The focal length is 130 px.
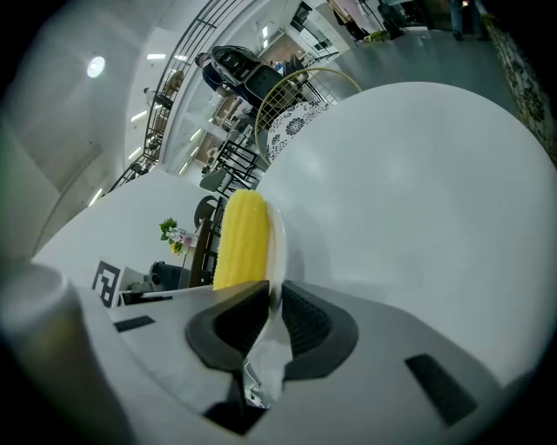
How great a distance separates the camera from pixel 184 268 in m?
1.10

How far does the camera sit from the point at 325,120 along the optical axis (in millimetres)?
217

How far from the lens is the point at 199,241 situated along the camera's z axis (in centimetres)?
86.4

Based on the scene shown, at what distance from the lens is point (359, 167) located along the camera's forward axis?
0.464 ft

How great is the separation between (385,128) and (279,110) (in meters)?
0.68

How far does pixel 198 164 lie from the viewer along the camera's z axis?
15.337 ft

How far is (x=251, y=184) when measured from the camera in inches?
93.97

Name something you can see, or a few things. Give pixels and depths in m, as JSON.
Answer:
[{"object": "corn", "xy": [241, 236], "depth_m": 0.130}]

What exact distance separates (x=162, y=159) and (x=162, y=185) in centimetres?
253.8

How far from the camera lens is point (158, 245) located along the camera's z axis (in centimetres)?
192.1

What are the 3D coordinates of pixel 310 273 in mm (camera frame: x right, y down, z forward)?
(38, 64, 144)

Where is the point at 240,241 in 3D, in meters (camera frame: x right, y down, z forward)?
(-0.037, 0.023, 0.130)

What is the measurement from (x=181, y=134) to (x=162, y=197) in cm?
275.2

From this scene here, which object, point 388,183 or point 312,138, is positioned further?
point 312,138

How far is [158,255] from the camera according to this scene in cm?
182.1

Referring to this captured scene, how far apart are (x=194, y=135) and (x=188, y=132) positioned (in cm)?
23.9

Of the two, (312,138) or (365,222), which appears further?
(312,138)
